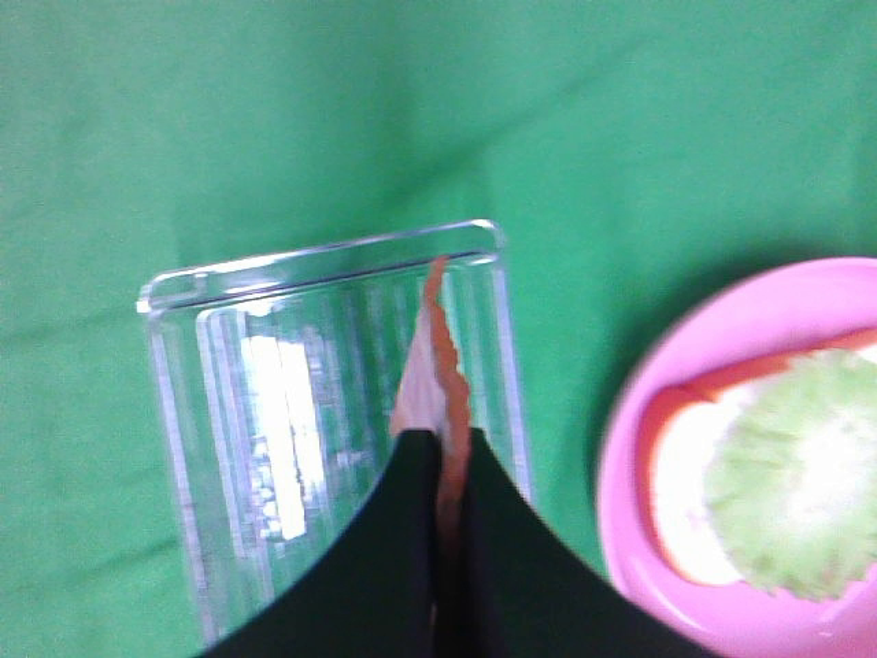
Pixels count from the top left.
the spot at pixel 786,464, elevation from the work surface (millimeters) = 26
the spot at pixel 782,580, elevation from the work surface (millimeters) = 24
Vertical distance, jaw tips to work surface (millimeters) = 184
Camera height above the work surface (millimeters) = 299
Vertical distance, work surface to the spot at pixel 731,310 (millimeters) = 15
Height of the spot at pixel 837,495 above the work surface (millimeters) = 25
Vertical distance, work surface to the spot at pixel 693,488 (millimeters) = 24
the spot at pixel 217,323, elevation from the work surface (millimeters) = 0
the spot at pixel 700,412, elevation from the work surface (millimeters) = 23
